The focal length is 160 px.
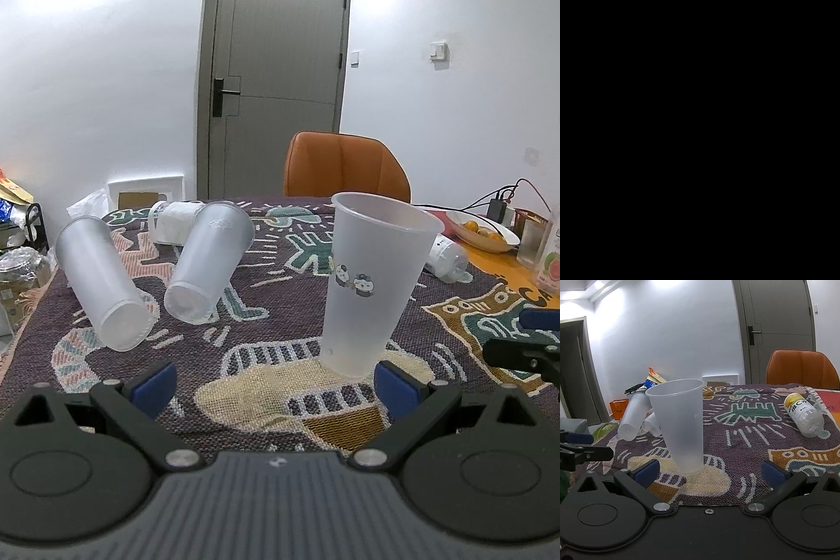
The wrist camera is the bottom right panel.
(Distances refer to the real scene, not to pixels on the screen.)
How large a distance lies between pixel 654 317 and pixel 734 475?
7.191 feet

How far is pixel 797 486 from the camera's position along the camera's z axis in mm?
65

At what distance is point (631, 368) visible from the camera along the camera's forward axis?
220.3cm

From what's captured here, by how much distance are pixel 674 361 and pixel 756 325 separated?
3.667ft

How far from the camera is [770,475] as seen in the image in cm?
10.7

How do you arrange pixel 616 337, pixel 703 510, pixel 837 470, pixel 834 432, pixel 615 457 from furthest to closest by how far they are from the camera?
pixel 616 337, pixel 615 457, pixel 834 432, pixel 837 470, pixel 703 510

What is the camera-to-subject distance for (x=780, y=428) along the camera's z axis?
0.343 metres

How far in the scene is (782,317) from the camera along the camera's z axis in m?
1.335

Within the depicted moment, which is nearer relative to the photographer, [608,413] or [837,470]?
[837,470]

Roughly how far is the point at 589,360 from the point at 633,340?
3.149 feet

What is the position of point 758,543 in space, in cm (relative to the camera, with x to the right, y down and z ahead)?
(1.7, 3.8, 3.6)

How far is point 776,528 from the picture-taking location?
0.040 meters

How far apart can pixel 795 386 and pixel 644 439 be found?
0.601 m

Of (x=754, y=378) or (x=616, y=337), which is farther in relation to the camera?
(x=616, y=337)

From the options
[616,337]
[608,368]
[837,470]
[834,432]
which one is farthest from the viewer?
[608,368]

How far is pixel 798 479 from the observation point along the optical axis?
0.230 feet

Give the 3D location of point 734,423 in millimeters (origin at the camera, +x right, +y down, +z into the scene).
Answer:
(89, 7, 403)

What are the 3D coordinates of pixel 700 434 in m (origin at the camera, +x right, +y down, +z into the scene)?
(0.001, 0.022, 0.242)

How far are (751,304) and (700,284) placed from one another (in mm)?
655

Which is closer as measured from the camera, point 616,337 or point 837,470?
point 837,470

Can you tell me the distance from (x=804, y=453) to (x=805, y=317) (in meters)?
1.828

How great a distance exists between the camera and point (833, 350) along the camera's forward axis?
0.948m

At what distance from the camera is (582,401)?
8.147ft
